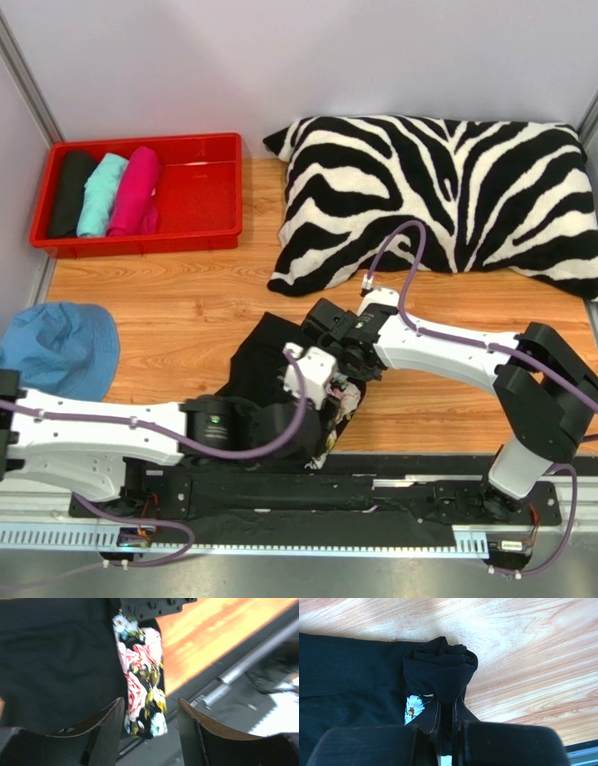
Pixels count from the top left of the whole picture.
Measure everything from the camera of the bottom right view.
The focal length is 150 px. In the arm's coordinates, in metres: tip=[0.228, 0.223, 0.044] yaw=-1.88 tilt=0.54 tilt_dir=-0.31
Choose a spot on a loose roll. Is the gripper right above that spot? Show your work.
Loose roll: at (441, 666)
Going straight down, the gripper lands at: (446, 686)
Error right in the image ≈ -0.004 m
Error up in the image ≈ 0.035 m
Image right, in the arm's axes = (cos(yaw), sin(yaw)) = (cos(-1.88), sin(-1.88)) = (-0.304, -0.953)
Image up, in the arm's axes = (-sin(yaw), cos(yaw)) = (0.953, -0.304)
Move = error right × image right + error up × image up = -0.004 × (-0.304, -0.953) + 0.035 × (0.953, -0.304) = (0.035, -0.007) m
Goal = tip + move = (0.228, 0.223) + (0.035, -0.007) = (0.263, 0.216) m
Distance to move = √(0.035² + (-0.007)²) = 0.036 m
Lined up (within 0.02 m)? 0.036 ≥ 0.02, so no
